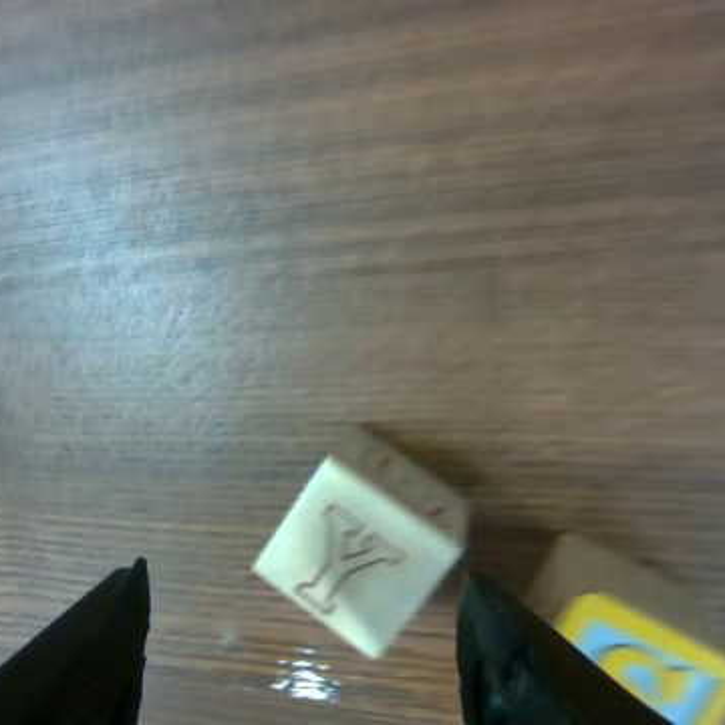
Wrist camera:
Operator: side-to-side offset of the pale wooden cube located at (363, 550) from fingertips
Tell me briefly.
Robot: Best guess: 1.2 centimetres right.
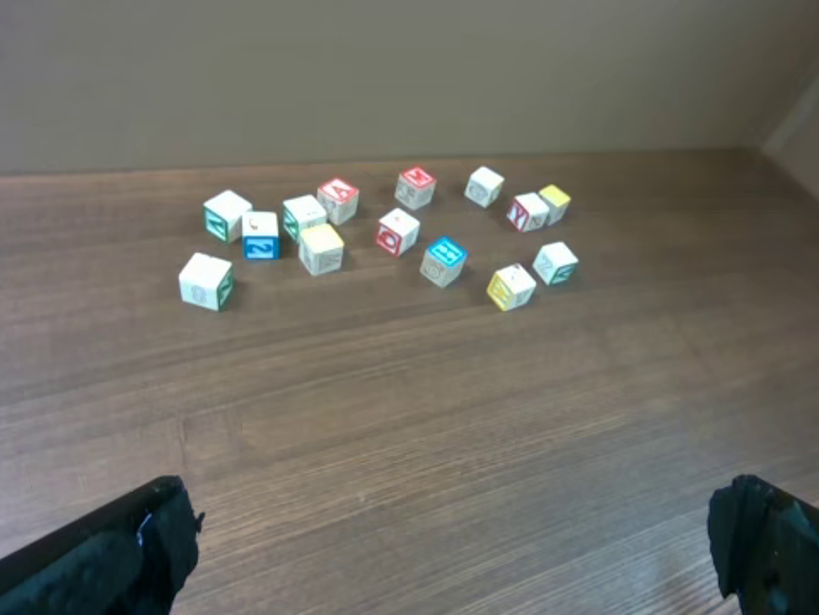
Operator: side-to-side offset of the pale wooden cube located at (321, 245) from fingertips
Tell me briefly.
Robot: Best guess: 12.5 centimetres left.
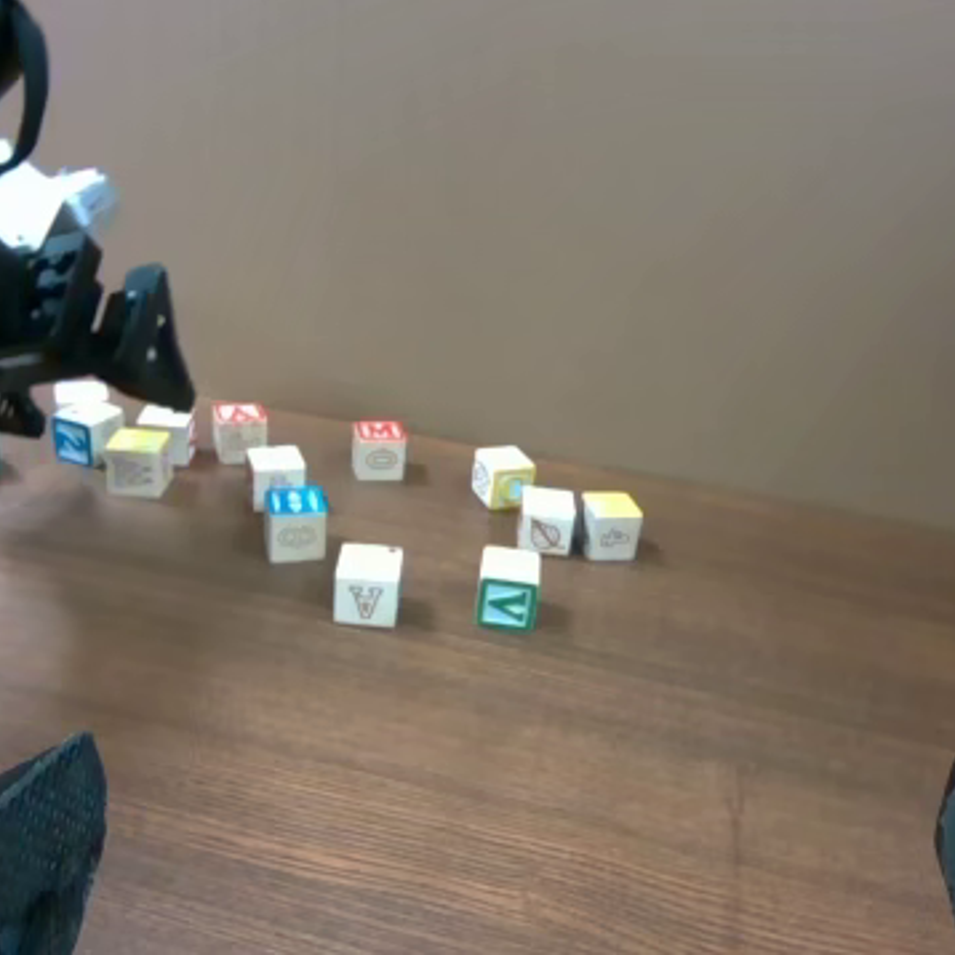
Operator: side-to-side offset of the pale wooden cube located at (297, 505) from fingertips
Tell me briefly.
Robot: Best guess: 12.4 centimetres left.
